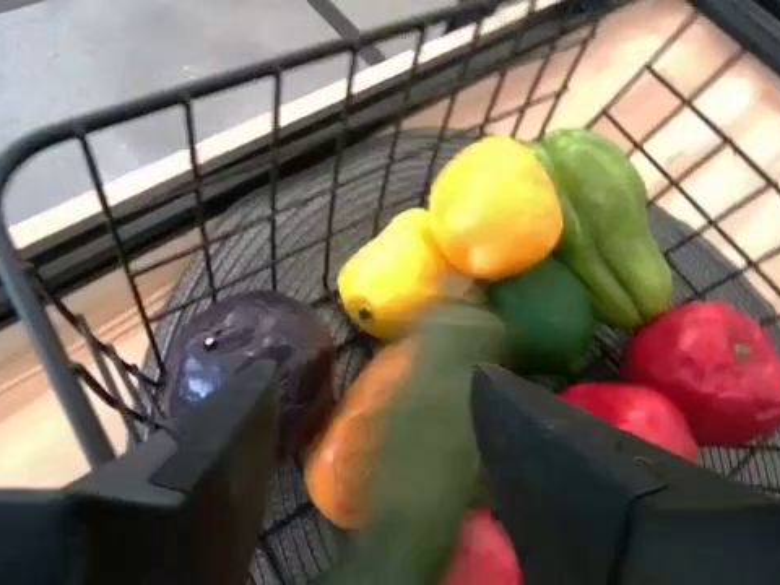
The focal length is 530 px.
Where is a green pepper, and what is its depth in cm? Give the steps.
Pixel: (610, 251)
Opposite edges: (573, 131), (632, 329)
Size in the image = sqrt((632 - 573)**2 + (329 - 131)**2) = 207 px
Actual size ~ 9.8 cm
Depth = focal length * actual size / size in the image = 530 * 9.8 / 207 = 25.1 cm
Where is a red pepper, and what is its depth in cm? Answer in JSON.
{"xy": [702, 358], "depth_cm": 21.9}
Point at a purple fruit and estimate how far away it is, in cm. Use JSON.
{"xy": [255, 325], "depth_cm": 18.7}
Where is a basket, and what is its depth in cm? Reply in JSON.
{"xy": [223, 225], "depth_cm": 25.9}
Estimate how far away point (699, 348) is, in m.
0.221
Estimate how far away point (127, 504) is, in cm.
4.1
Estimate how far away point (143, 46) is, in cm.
141.0
